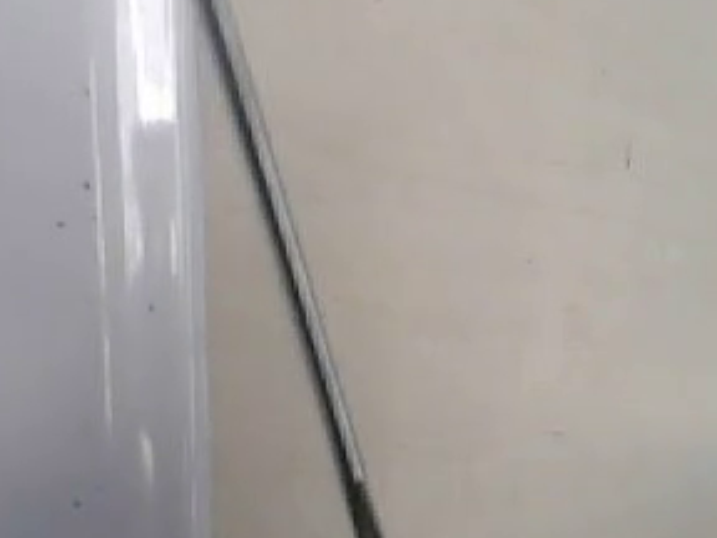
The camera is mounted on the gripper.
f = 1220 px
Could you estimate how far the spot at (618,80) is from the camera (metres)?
0.416 m from the camera.
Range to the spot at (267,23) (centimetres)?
26.4 cm or so.
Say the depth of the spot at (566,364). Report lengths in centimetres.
Around 39.3 cm.
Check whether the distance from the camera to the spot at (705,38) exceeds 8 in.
Yes
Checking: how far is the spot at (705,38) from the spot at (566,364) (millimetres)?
The distance is about 166 mm.
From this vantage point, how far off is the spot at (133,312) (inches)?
I'd estimate 9.1 in.
